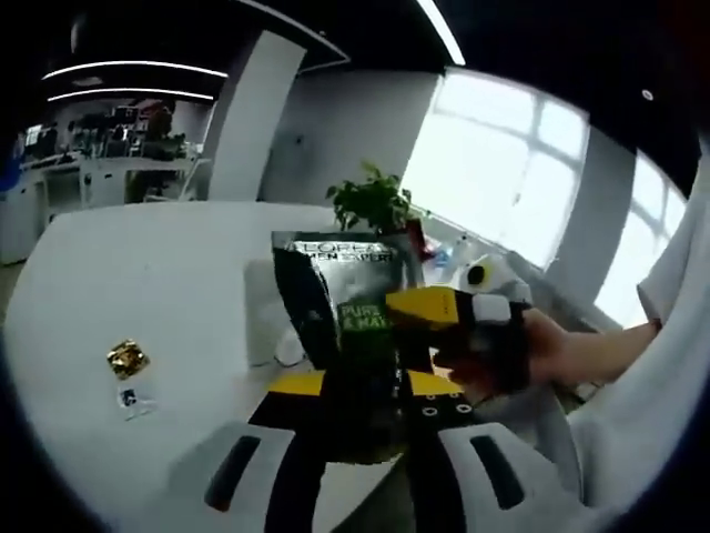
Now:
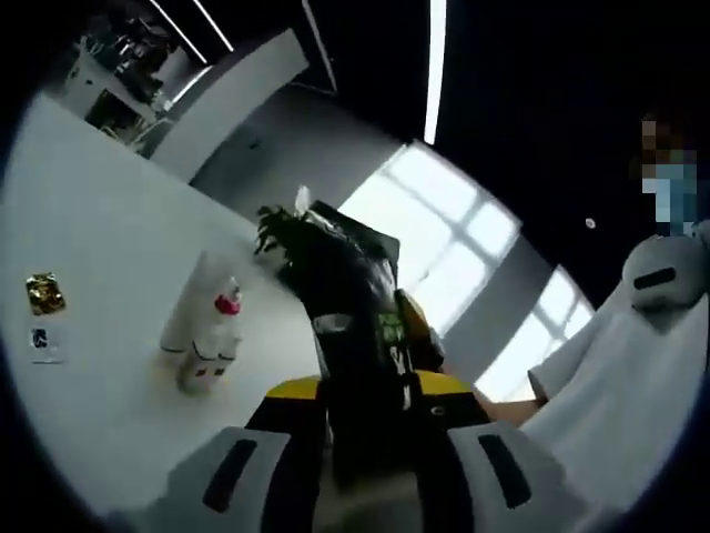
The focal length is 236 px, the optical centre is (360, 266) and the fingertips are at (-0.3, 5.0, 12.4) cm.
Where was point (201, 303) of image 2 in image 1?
[268, 313]
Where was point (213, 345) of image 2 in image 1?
[293, 350]
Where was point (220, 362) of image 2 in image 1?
[307, 364]
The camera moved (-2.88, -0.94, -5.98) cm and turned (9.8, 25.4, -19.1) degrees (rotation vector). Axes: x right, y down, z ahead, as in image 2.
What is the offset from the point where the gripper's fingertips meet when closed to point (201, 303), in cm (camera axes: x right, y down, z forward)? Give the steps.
In image 1: (268, 313)
Lens distortion: too large to triangulate
Depth by eye ≈ 22.9 cm
Right of the camera ≈ -18.7 cm
Down from the camera ≈ 4.4 cm
Offset = (right, down, depth) - fingertips = (-18.7, 4.4, 22.9) - (-0.3, 5.0, 12.4) = (-18.4, -0.6, 10.5) cm
Is that point where the fingertips would close? no
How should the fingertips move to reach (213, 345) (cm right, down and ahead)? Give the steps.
In image 1: (293, 350)
Lens distortion: too large to triangulate
Depth by eye ≈ 22.1 cm
Right of the camera ≈ -16.9 cm
Down from the camera ≈ 9.1 cm
Offset = (right, down, depth) - fingertips = (-16.9, 9.1, 22.1) - (-0.3, 5.0, 12.4) = (-16.6, 4.1, 9.7) cm
Is that point where the fingertips would close? no
